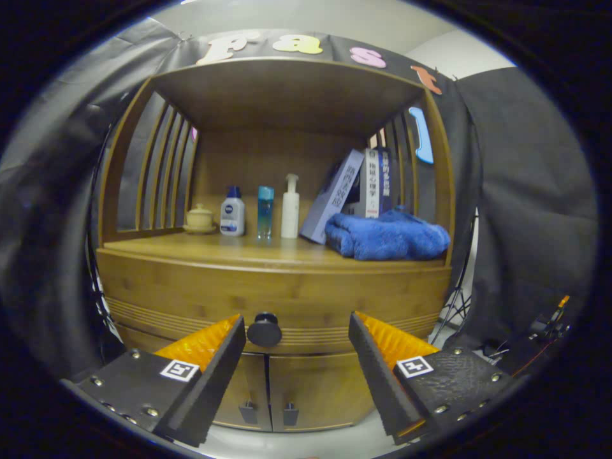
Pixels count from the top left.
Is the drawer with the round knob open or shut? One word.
Shut
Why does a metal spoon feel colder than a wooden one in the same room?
Metal conducts heat away from your hand faster than wood does.
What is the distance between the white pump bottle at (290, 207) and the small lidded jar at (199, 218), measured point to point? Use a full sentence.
As the crow flies, the white pump bottle at (290, 207) to the small lidded jar at (199, 218) is 23.3cm.
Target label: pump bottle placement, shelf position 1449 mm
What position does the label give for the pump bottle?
The label gives a shelf position of 1449 mm.
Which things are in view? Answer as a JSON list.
["wooden cabinet", "lidded jar", "white bottle with dark blue cap", "teal bottle", "white pump bottle", "books", "blue towel", "black knob", "colourful letters", "black curtain", "gripper jaws"]
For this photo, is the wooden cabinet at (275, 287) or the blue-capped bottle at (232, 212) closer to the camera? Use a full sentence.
Of the wooden cabinet at (275, 287) and the blue-capped bottle at (232, 212), the shallower in depth is the wooden cabinet.
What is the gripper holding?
Nothing
